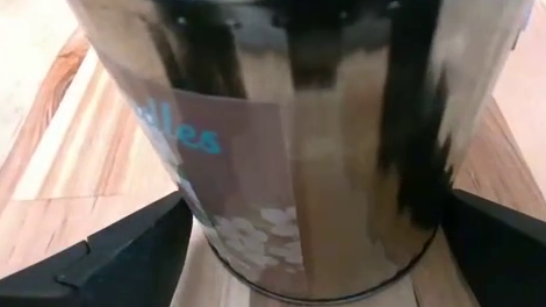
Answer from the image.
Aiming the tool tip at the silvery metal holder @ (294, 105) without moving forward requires 1 cm left and 4 cm up.
